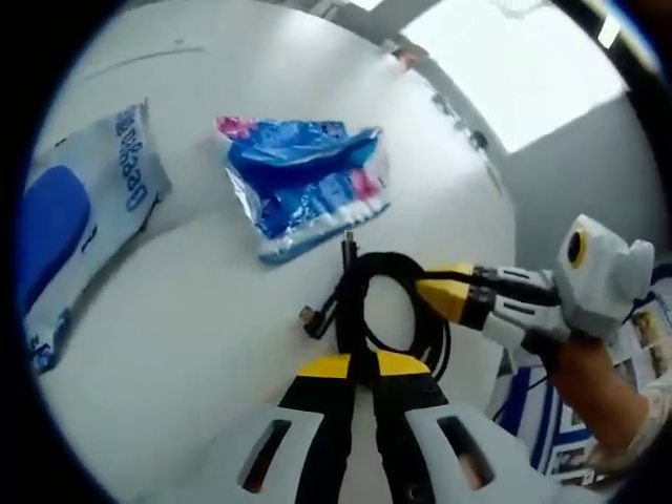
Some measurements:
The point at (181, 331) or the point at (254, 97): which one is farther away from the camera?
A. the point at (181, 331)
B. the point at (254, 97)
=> B.
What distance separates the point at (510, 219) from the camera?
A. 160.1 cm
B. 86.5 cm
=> B.
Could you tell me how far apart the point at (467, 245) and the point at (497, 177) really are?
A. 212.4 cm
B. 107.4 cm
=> B.
